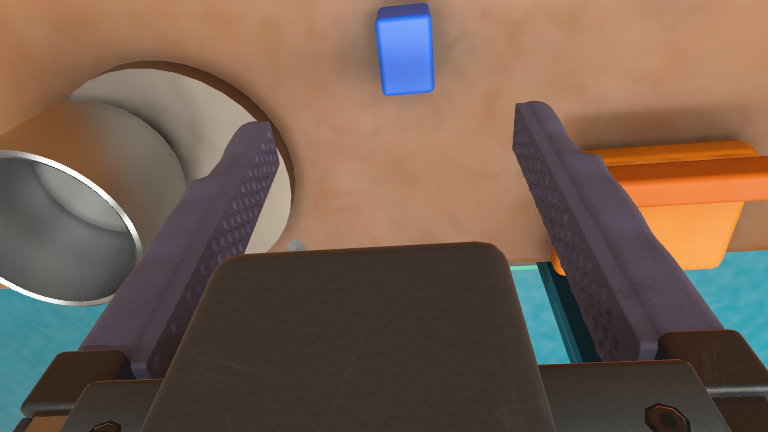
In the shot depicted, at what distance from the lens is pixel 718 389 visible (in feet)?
0.224

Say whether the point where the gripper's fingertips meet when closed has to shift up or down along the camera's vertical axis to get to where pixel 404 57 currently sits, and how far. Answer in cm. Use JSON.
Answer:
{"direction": "up", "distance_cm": 5.3}

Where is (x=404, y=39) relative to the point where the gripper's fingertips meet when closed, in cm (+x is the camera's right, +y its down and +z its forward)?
(0.7, -6.0, 7.6)

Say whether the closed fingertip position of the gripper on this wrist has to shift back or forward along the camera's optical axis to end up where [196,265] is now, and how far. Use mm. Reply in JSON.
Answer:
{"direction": "back", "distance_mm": 62}

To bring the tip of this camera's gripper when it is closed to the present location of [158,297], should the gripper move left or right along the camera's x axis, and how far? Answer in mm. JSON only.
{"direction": "left", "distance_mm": 47}

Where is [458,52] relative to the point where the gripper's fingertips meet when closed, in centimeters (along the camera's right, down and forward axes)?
(3.9, -6.4, 10.8)

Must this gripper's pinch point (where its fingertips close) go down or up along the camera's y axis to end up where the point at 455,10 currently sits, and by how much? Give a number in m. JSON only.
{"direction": "up", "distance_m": 0.083}

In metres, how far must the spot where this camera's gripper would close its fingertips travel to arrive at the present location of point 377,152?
0.146

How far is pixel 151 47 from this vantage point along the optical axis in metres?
0.279

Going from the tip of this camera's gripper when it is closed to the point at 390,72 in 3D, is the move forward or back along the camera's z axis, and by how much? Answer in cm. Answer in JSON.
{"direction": "forward", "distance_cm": 8.5}

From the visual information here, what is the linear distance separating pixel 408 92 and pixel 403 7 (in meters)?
0.043

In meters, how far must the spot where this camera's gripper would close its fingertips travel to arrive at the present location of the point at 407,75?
0.097

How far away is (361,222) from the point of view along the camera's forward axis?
34.3 cm

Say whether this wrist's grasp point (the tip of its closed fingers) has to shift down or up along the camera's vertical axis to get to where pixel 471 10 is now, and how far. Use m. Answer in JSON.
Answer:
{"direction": "up", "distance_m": 0.082}

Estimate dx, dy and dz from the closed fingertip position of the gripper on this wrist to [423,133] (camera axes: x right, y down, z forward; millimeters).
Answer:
(22, -23, 137)

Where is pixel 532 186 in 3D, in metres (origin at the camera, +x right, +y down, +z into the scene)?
(0.043, -0.009, 0.141)

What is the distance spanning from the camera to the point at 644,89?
28.2cm

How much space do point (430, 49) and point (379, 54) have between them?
0.026 metres

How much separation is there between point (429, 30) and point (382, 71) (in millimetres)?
31

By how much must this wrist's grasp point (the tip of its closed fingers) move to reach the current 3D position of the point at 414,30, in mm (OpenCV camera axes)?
(12, -63, 73)
